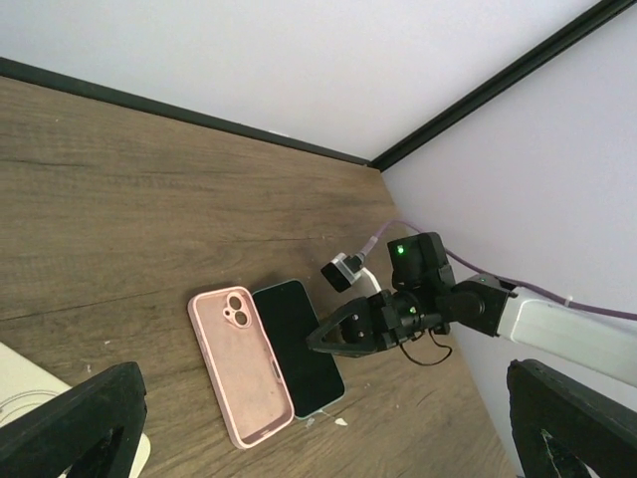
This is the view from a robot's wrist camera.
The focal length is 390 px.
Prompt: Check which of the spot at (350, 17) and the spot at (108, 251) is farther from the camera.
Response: the spot at (350, 17)

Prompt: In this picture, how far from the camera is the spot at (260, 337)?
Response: 42.4cm

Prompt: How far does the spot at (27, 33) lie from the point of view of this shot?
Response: 36.6cm

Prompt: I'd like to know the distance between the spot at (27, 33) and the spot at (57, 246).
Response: 21.5cm

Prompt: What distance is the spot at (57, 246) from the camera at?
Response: 32.0cm

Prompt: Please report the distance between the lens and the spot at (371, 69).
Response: 61.3cm

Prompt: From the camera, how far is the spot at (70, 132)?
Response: 37.5cm

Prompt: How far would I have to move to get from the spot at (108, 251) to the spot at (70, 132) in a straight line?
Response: 12.8cm

